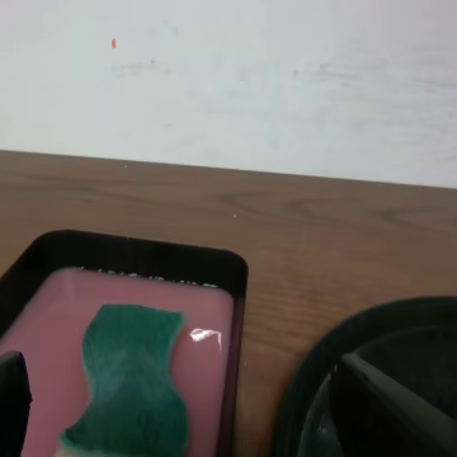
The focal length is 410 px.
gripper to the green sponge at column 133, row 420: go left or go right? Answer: left
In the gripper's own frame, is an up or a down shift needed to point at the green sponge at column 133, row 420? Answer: down
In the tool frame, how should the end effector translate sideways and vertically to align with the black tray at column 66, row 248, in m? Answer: left by 0.105, down by 0.110
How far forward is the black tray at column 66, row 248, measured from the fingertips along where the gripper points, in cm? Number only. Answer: 26.1
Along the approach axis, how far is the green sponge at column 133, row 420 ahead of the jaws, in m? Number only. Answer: 0.088
